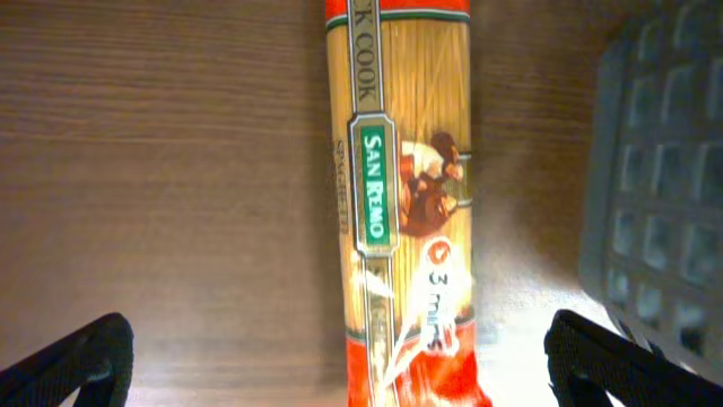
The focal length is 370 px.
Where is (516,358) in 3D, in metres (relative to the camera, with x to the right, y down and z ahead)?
(0.113, 0.113, 0.266)

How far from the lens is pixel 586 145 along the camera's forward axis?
251mm

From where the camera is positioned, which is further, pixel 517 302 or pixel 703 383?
pixel 517 302

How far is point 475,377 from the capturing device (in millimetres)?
233

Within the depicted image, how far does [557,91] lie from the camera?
24.3 centimetres

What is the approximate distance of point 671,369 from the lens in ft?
0.209

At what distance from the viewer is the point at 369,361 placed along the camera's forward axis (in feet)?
0.711

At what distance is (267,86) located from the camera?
224 millimetres

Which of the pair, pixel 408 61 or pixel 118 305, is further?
pixel 118 305

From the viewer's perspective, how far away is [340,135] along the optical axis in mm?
206

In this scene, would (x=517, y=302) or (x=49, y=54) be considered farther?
(x=517, y=302)

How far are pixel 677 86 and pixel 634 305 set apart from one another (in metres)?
0.113

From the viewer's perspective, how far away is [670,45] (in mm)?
177

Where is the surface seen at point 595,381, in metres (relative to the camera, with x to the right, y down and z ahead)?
(0.049, 0.037, 0.077)

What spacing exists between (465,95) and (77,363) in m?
0.205

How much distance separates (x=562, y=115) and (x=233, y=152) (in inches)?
8.55

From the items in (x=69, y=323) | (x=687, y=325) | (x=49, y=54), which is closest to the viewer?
(x=687, y=325)

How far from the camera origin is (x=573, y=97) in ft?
0.804

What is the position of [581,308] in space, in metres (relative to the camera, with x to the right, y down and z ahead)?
(0.160, 0.076, 0.267)

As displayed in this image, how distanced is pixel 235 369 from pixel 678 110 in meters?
0.290

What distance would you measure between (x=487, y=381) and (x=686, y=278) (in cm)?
15.0

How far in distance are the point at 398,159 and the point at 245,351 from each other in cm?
16.2

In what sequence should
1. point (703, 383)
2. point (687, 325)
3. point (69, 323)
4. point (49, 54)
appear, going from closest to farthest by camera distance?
point (703, 383)
point (687, 325)
point (49, 54)
point (69, 323)
